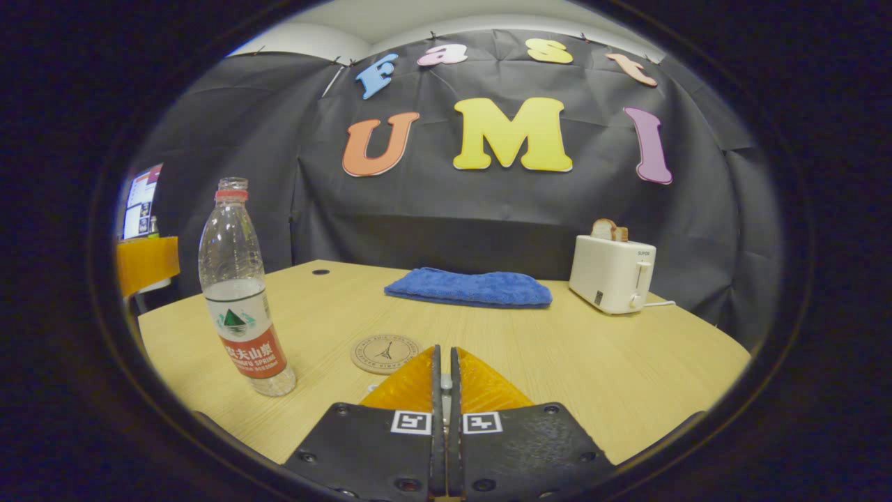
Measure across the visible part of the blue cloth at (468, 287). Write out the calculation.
Actual size ≈ 36.1 cm
Opposite edges: (391, 283), (550, 292)
Size in pixels = √((550 - 391)² + (292 - 283)²) = 159 px
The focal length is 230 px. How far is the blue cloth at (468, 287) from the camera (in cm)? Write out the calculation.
Distance = focal length × actual size / size in pixels = 230 × 36.1 / 159 = 52.2 cm
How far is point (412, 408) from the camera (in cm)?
7.9
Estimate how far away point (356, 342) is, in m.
0.29
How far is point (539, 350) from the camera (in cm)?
28.3
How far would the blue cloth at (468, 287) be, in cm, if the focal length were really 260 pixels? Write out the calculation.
Distance = focal length × actual size / size in pixels = 260 × 36.1 / 159 = 59.0 cm
